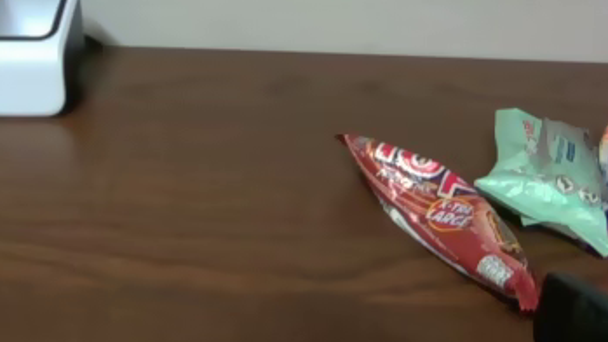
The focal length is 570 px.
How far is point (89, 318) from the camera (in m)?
0.30
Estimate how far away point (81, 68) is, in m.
0.58
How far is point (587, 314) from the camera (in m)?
0.08
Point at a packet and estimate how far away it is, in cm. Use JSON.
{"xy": [436, 206], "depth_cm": 34.9}
